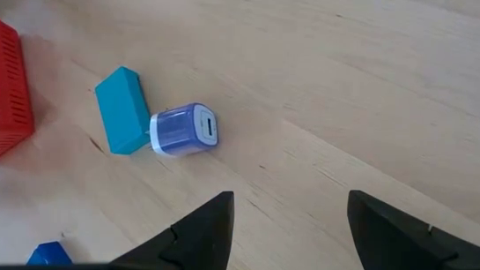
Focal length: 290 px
Ignoring left-right and up-down, how far ahead of the fingers along the gripper's axis is the blue block near (124, 112)?
[1] 227 mm
[2] 123 mm
[3] 418 mm
=> 2
Relative to the gripper, how far over to the left or right is the blue block near (124, 112)?
[1] left: 122 mm
[2] right: 122 mm
=> 1
